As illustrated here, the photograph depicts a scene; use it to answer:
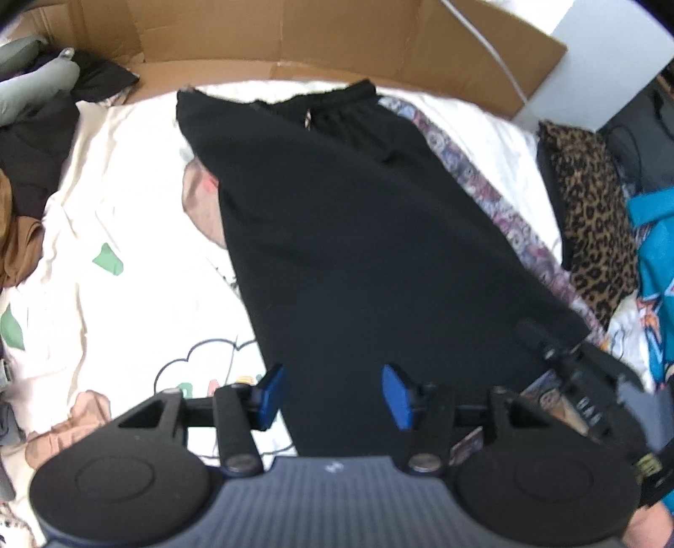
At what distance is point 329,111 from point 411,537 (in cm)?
43.6

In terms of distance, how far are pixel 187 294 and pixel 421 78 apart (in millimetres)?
523

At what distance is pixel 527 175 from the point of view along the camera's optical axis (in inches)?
16.29

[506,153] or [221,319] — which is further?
[506,153]

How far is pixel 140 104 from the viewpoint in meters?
0.364

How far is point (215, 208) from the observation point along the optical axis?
1.110 feet

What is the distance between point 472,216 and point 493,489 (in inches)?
14.98

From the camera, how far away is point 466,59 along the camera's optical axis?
1.260 ft

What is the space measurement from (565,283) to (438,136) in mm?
282

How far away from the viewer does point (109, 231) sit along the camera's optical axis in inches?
12.43

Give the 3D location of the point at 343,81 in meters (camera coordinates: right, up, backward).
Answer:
(0.018, 0.358, -0.439)

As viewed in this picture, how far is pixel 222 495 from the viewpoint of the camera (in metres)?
0.047

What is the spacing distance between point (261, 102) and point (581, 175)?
1.580 feet

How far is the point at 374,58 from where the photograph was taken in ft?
1.378

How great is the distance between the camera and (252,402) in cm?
9.4

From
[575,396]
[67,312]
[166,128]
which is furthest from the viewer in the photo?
[166,128]

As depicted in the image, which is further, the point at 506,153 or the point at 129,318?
the point at 506,153

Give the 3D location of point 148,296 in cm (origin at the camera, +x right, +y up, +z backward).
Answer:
(-20.8, -0.5, -30.7)

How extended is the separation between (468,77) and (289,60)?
1.052ft

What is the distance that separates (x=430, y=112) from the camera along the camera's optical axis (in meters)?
0.419

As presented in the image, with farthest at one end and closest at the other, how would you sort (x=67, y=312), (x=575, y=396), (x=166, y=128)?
(x=166, y=128), (x=67, y=312), (x=575, y=396)

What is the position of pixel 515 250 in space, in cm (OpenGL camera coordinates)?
(25.1, 5.8, -37.4)
